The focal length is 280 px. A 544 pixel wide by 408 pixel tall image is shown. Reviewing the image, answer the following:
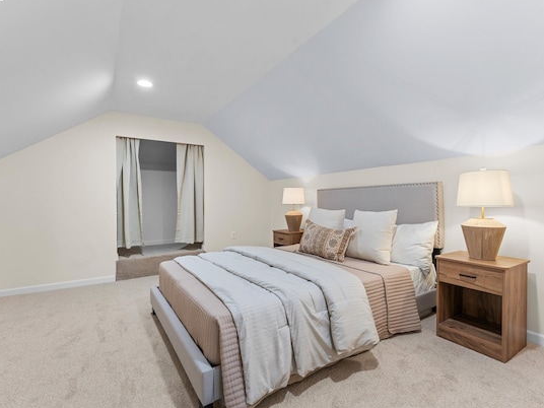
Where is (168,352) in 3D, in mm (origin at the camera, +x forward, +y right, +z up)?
(2123, -761, -1105)

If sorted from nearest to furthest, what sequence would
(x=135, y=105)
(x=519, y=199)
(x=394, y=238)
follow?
(x=519, y=199) → (x=394, y=238) → (x=135, y=105)

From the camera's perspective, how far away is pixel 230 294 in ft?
5.74

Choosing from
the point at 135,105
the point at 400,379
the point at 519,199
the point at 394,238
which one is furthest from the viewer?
the point at 135,105

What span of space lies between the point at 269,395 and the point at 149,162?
4826 mm

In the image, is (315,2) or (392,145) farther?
(392,145)

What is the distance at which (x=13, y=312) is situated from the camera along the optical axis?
2.93 meters

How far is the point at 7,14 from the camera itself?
1400 mm

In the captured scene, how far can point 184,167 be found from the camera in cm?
466

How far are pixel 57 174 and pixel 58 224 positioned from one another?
2.11 feet

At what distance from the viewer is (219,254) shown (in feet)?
9.66

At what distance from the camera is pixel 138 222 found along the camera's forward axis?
435 cm

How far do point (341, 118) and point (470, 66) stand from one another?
4.19 ft

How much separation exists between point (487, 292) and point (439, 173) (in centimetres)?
118

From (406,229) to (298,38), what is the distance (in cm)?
202

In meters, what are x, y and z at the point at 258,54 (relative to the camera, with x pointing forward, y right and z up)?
(2.52, -0.12, 1.33)

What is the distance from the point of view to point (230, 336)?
1.49 meters

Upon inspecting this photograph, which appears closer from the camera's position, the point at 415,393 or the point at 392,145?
the point at 415,393

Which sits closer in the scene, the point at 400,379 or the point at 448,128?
the point at 400,379

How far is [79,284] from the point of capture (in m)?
3.78

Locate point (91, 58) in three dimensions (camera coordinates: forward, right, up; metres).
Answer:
(2.30, -1.42, 1.15)

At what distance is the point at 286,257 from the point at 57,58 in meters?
2.30

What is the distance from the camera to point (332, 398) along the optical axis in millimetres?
1577
